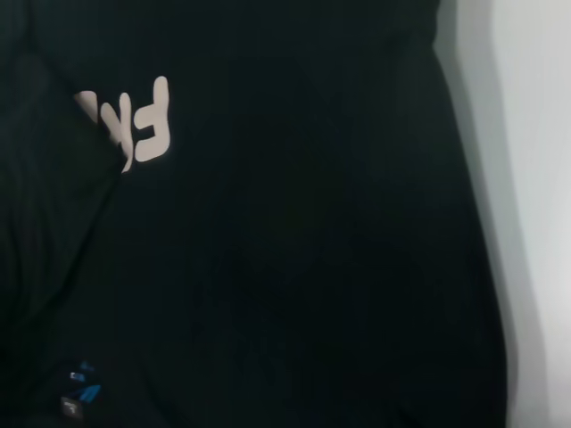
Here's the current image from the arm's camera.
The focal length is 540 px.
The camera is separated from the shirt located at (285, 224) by 25.1 centimetres.
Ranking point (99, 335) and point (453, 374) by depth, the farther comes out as point (99, 335).
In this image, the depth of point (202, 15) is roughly 30.3 centimetres.
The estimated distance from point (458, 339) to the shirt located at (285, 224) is 9.2 centimetres.
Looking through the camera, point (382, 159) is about 22.2 centimetres away.
